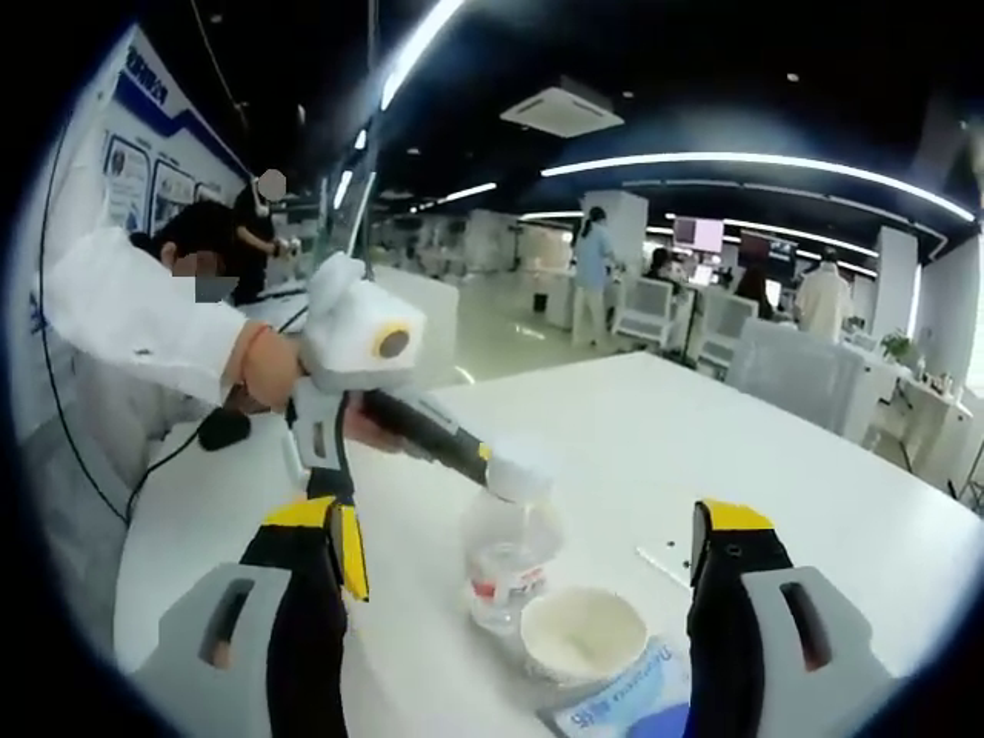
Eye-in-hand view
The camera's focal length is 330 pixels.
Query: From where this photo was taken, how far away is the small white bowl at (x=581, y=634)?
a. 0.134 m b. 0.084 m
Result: a
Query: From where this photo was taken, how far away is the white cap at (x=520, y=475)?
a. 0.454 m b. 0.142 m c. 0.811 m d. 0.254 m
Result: b
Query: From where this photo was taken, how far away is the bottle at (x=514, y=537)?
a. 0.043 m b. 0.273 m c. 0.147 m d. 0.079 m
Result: c
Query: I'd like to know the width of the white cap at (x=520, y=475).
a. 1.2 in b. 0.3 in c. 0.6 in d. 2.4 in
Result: a
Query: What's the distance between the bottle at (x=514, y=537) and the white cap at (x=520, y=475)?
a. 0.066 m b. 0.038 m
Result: b
